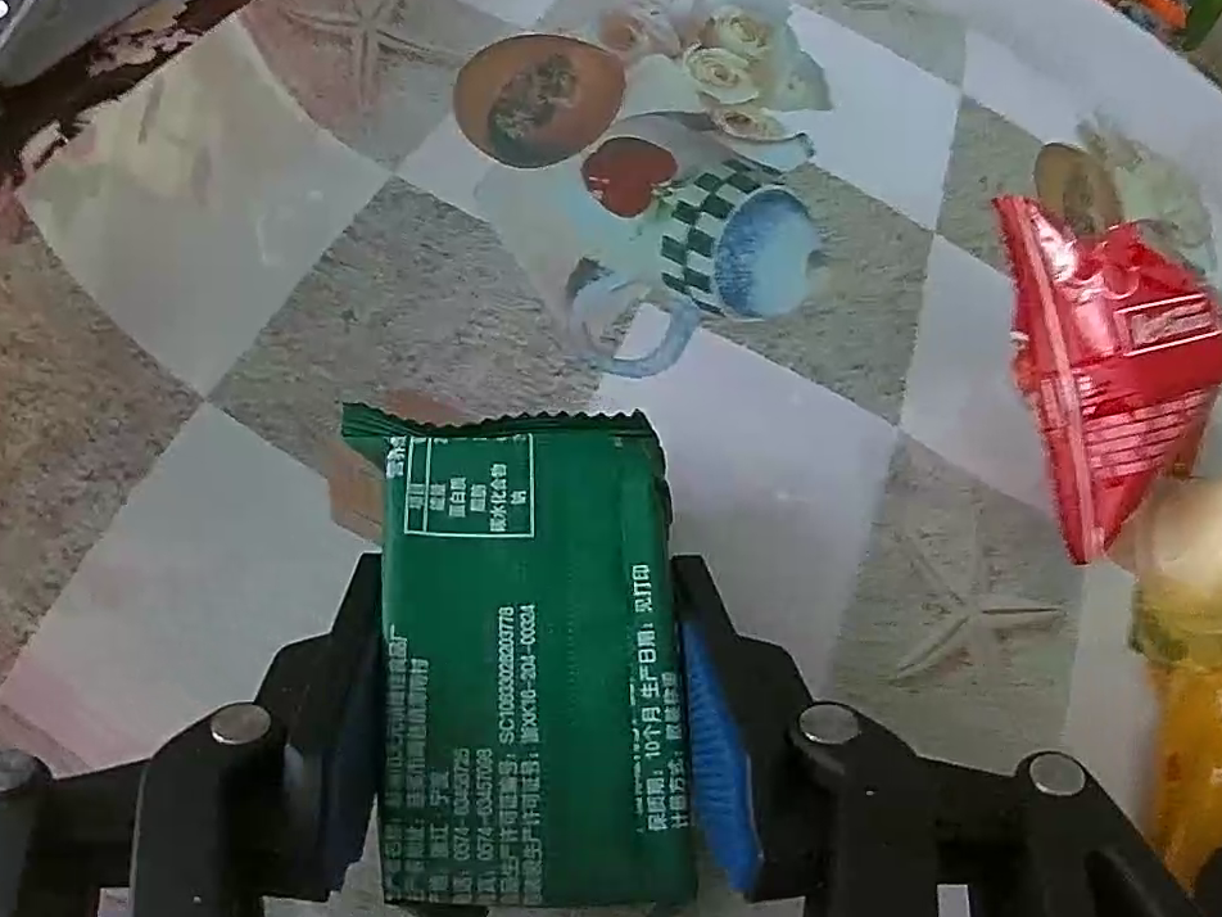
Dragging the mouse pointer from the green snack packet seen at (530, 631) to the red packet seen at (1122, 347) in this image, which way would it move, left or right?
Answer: Right.
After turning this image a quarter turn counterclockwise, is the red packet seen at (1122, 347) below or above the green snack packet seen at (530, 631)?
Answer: Above.
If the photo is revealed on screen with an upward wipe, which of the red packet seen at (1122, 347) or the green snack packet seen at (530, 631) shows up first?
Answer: The green snack packet.
